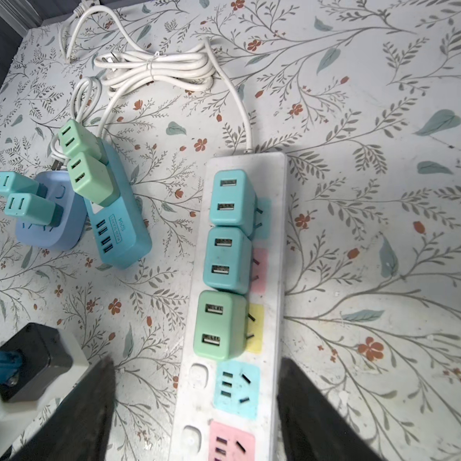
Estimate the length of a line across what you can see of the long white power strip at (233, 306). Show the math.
Actual size ≈ 7.9 cm
Opposite edges: (188, 304), (283, 309)
Size in pixels = √((283 - 188)² + (309 - 304)²) = 95 px
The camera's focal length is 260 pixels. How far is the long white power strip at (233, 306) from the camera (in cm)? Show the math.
Distance from the camera = focal length × actual size / size in pixels = 260 × 7.9 / 95 = 21.6 cm
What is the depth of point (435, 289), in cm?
18.9
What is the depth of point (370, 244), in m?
0.21
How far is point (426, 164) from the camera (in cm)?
21.2
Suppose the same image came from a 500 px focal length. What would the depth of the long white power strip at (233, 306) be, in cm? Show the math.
Distance from the camera = focal length × actual size / size in pixels = 500 × 7.9 / 95 = 41.6 cm
